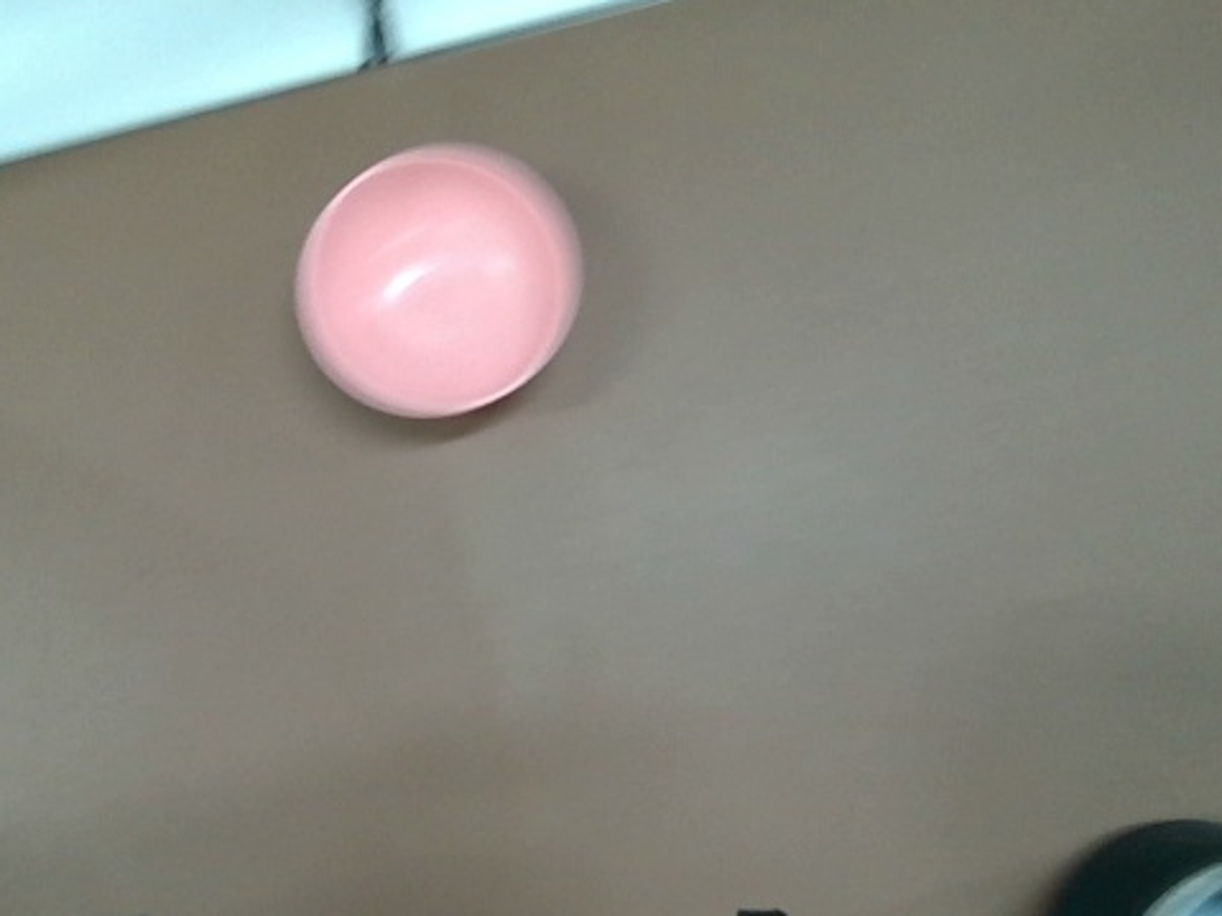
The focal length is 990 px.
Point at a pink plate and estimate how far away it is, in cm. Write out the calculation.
Location: (440, 264)
Edges: (337, 383), (539, 181)
Span in pixels = √((539 - 337)² + (383 - 181)²) = 286 px
Actual span ≈ 15.6 cm
Depth = focal length · actual span / span in pixels = 990 · 15.6 / 286 = 54.0 cm
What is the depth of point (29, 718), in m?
0.580
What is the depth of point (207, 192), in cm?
58.3
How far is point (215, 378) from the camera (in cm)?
57.2
